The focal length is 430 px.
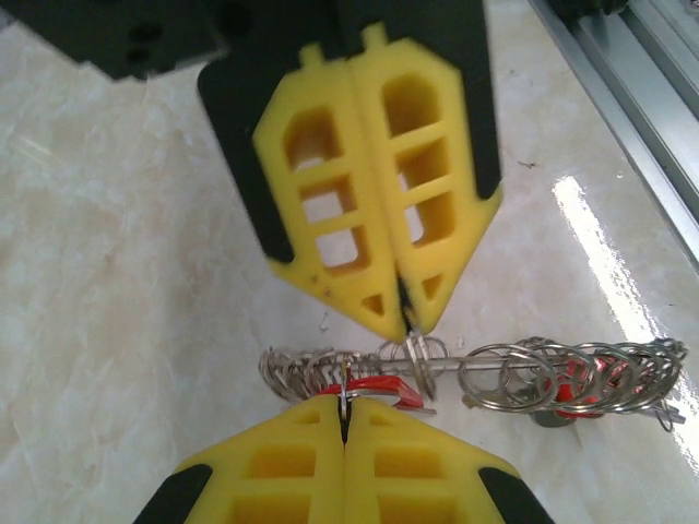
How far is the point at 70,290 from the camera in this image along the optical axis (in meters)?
0.340

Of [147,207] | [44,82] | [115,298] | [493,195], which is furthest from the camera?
[44,82]

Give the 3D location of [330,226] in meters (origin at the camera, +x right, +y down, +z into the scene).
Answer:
(-0.002, -0.008, 0.084)

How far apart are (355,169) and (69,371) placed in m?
0.323

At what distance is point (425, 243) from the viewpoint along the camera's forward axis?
0.299 ft

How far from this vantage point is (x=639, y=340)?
20.9cm

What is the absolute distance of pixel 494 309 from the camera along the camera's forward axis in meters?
0.235

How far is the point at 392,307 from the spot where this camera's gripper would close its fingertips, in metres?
0.027

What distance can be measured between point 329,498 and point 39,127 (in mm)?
511

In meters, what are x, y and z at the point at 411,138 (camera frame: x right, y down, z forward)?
(0.013, -0.024, 0.080)

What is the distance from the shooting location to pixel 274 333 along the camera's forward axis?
0.892 feet

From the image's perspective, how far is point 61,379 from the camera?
313mm

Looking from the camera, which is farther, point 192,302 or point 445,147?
point 192,302

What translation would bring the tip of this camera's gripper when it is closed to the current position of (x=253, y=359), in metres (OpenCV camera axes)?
(-0.056, 0.025, 0.176)

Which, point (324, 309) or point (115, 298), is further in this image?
point (115, 298)

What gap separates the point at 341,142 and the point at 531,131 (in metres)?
0.227

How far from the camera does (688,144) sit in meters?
0.232

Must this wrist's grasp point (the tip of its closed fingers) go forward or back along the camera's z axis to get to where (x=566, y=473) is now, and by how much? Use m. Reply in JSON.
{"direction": "forward", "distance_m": 0.106}

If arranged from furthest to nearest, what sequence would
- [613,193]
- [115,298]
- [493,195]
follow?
[115,298]
[613,193]
[493,195]

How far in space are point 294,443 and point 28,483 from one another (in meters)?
0.324

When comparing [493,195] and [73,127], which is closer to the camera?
[493,195]

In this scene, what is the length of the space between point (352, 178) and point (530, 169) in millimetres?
210

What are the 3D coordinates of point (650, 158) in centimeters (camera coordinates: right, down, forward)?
(17.1, -5.9, 23.5)

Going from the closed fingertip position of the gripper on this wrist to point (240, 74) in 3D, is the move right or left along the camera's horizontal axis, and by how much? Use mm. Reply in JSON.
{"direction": "left", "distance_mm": 18}

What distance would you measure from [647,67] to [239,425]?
0.326m

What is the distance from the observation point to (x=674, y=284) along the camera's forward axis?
0.212 metres

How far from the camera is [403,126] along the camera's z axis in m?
0.095
